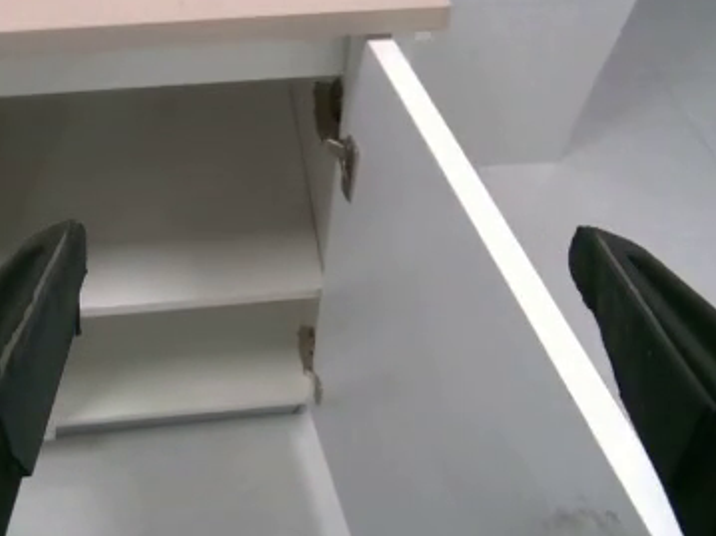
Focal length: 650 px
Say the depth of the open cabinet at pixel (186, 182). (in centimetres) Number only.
80.4

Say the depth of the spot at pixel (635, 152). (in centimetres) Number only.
150.7

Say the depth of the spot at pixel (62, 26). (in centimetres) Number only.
38.2

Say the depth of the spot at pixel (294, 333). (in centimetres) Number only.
101.4

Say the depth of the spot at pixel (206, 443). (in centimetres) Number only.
102.3

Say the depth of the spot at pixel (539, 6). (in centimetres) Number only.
118.7

